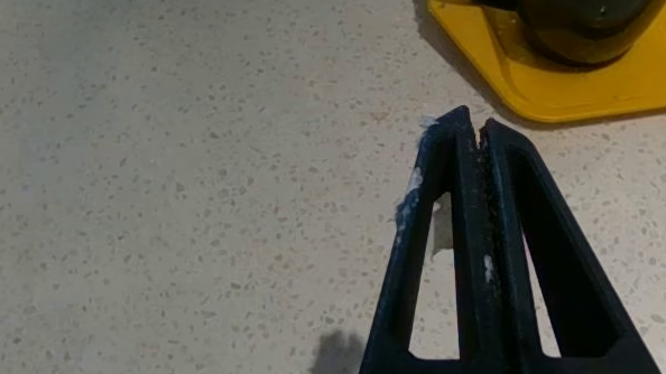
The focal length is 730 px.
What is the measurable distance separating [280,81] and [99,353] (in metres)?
0.160

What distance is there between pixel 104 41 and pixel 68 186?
0.091m

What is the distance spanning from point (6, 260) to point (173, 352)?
0.096 metres

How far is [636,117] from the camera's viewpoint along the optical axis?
1.179 feet

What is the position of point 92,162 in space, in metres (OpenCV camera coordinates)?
(-0.118, -0.012, 0.378)

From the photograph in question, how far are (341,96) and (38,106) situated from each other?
0.159m

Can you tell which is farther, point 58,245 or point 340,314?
point 58,245

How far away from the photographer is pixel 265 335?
1.072 ft

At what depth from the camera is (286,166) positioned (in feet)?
1.199

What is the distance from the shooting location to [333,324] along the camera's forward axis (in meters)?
0.325

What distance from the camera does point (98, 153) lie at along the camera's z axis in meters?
0.380

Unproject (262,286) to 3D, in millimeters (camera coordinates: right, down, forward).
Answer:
(-30, 45, 338)

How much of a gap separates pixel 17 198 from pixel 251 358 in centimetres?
14.7

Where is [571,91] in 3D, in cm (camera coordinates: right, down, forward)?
(12.5, -5.0, 36.7)

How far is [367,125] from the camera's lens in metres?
0.372

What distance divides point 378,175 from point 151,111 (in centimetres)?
12.4

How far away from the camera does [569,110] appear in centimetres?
35.3

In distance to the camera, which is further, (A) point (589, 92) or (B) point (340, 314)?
(A) point (589, 92)

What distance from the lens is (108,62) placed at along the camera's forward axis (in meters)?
0.408

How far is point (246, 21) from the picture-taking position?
1.353 feet
